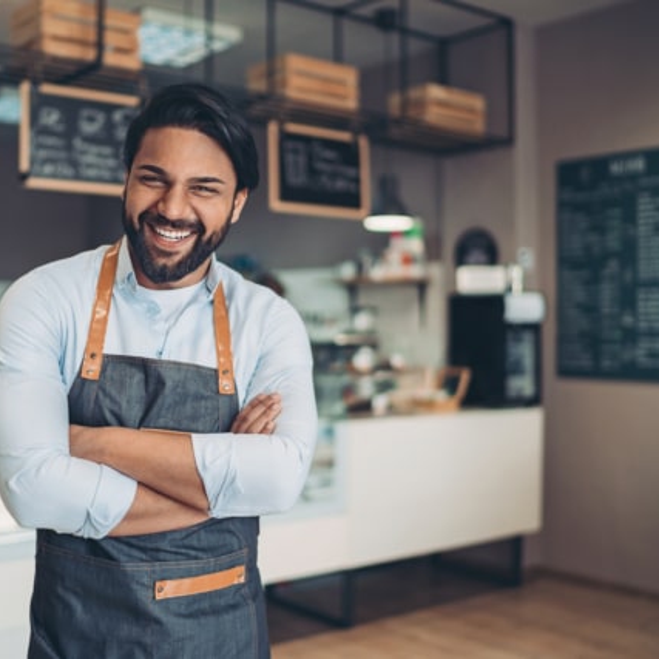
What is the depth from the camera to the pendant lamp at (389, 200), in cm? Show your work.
Edges: (389, 173), (389, 233)
Physical size parallel to the image plane ≈ 30.6 cm
Apparent size = 233 - 173 = 60 px
Focal length ≈ 890 px
Depth = focal length * physical size / apparent size = 890 * 30.6 / 60 = 453.9 cm
